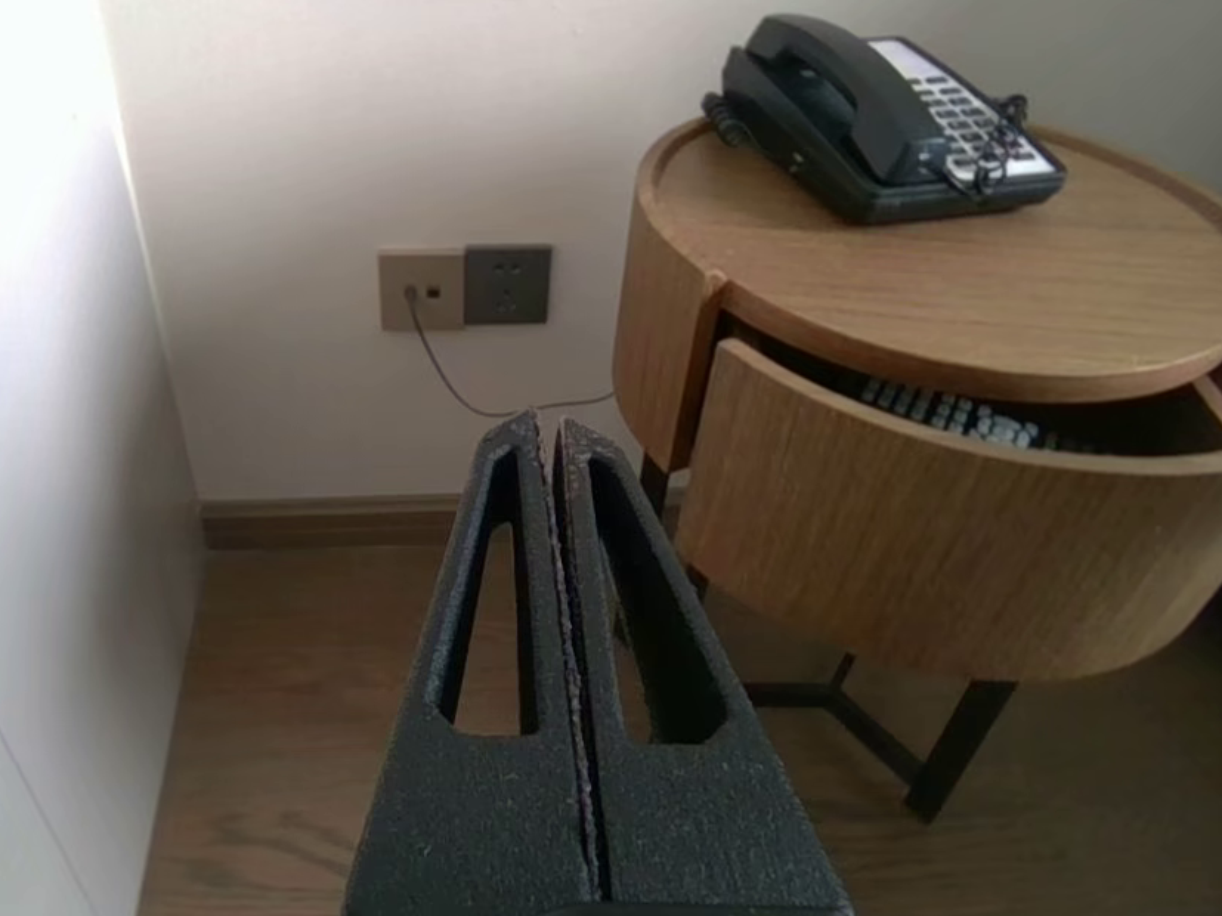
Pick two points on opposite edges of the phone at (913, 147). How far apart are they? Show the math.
Physical size ≈ 23.8 cm
Edge pixels: (728, 55), (1027, 204)
Size in the image = √((1027 - 728)² + (204 - 55)²) = 334 px
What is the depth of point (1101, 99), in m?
0.903
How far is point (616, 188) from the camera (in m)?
0.923
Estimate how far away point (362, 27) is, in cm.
79.6
